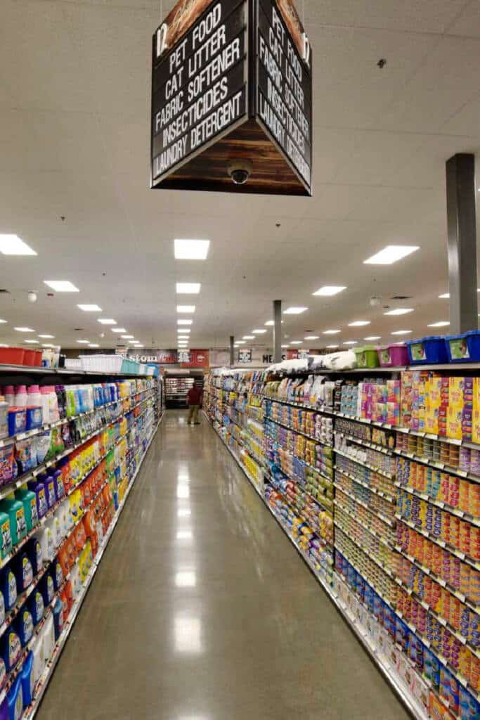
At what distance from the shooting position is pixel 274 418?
673 cm

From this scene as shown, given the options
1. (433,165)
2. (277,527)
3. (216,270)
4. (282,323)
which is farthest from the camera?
(282,323)

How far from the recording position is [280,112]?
1.90 metres

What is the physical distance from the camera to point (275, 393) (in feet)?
22.1

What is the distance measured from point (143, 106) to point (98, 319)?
11625 millimetres

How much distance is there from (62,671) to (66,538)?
92 centimetres

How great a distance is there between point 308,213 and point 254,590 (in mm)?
4158

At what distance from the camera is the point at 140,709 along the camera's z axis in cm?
263

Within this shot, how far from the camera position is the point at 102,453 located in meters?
5.31

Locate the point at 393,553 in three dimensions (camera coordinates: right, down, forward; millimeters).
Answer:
(1052, 1329, 3006)

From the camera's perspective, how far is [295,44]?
203cm

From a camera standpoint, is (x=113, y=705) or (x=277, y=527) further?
(x=277, y=527)

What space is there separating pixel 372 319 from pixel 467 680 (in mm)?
13086

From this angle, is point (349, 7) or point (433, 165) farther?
point (433, 165)

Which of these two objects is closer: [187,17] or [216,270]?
[187,17]

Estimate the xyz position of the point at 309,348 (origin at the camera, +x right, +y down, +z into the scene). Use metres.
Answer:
(4.22, -0.70, 26.55)

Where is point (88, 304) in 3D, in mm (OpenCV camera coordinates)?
(-3990, -1469, 11508)

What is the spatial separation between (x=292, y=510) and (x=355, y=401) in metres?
2.37

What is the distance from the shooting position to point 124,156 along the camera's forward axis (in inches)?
157

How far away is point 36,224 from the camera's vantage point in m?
5.66

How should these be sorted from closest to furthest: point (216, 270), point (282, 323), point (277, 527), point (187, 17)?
point (187, 17) → point (277, 527) → point (216, 270) → point (282, 323)

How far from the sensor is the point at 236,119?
5.61ft

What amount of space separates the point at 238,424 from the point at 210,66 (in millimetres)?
9491
